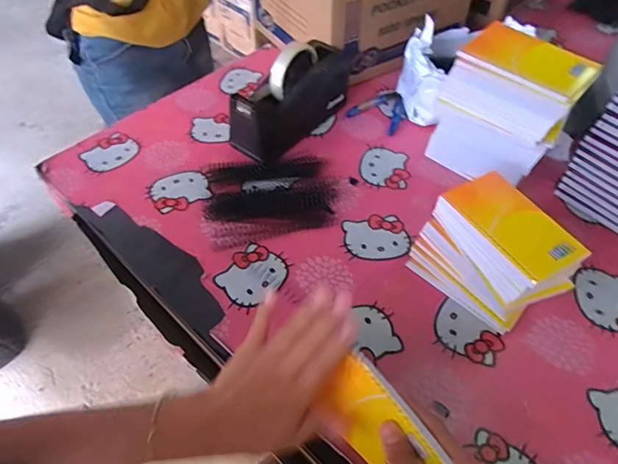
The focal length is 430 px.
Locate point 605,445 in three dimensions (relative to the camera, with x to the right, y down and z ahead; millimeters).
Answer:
(277, 200, 405)

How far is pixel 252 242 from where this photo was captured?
0.545m

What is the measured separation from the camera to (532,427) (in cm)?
41.4

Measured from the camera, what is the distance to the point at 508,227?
0.437 meters

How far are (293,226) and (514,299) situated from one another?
0.270 meters

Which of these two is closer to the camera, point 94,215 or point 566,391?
point 566,391

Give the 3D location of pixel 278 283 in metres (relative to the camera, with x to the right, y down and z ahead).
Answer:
(-0.036, 0.061, 0.510)

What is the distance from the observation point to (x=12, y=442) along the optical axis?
33.3 centimetres

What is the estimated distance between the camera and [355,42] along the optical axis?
69.7cm

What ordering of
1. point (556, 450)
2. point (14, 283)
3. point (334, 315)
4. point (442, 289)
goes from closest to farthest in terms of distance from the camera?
1. point (334, 315)
2. point (556, 450)
3. point (442, 289)
4. point (14, 283)

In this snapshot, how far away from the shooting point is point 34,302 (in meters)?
1.499

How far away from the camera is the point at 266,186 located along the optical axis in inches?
23.67

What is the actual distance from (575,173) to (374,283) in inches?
12.50

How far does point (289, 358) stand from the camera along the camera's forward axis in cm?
36.7

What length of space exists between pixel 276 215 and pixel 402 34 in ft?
1.338

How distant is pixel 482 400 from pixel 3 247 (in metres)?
1.828

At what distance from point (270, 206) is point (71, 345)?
3.843ft

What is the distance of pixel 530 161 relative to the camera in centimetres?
54.4

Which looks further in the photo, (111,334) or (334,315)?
(111,334)

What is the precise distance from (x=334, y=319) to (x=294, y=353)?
0.046 metres

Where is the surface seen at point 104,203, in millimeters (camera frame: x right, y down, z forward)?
(-276, -38, 584)

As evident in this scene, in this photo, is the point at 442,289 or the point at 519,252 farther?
the point at 442,289

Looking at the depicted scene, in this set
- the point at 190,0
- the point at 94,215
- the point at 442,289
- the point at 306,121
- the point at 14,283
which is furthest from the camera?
the point at 14,283
